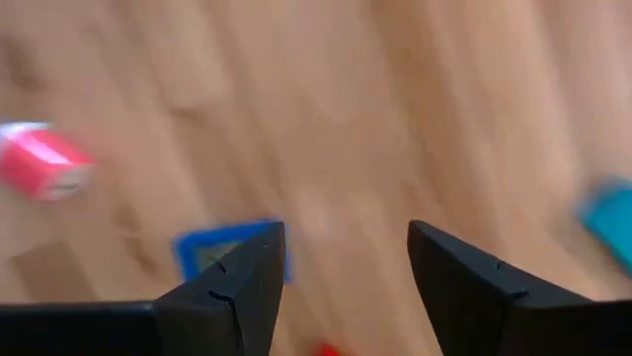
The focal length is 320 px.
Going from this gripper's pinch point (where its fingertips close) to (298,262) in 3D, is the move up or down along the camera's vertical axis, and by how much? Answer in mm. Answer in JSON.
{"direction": "down", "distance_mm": 35}

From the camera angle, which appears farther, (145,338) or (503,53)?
(503,53)

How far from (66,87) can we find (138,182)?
0.068 meters

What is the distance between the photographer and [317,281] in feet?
0.673

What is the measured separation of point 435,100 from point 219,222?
0.150 meters

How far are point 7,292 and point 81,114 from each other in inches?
5.08

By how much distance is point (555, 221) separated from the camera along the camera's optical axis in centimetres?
19.8

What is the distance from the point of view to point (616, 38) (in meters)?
0.181

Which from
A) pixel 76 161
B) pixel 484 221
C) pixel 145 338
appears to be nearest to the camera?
pixel 145 338

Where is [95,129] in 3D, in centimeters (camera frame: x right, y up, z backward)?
(-13.6, 3.0, -19.0)

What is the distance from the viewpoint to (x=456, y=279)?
76 mm

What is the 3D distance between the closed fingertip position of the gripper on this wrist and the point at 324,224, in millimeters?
91

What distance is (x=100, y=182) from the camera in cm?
19.5

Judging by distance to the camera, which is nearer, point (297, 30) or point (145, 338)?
point (145, 338)

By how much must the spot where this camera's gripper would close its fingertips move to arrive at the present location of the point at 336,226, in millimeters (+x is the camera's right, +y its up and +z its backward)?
(-2, -12, -90)

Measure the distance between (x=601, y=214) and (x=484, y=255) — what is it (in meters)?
0.173

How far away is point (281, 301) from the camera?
207 millimetres

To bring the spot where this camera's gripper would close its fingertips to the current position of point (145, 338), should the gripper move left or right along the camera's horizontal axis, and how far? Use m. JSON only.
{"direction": "left", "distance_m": 0.031}

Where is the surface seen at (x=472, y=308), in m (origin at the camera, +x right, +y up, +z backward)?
(0.033, -0.028, -0.070)

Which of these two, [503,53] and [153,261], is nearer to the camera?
[503,53]

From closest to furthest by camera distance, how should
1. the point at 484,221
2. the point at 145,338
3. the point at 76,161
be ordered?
the point at 145,338, the point at 76,161, the point at 484,221

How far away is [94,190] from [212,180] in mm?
74

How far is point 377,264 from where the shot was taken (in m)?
0.203

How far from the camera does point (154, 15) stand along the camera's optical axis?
0.179 m

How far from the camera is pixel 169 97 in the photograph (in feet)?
0.612

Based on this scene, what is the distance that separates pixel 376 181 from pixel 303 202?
0.152ft

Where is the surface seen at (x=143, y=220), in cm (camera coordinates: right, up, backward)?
(-11.2, -2.6, -19.9)
